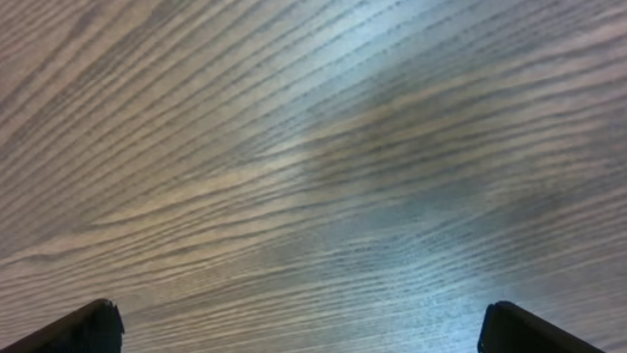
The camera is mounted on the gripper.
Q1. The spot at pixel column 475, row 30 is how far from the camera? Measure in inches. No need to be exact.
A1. approx. 7in

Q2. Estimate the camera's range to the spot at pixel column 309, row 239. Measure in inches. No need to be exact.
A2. approx. 9in

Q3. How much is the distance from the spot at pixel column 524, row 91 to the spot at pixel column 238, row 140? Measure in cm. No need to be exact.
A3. approx. 15cm

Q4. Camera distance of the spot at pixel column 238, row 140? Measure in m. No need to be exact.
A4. approx. 0.23m

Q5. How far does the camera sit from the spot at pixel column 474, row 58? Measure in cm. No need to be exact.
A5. approx. 19cm

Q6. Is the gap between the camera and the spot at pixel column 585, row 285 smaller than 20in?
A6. yes

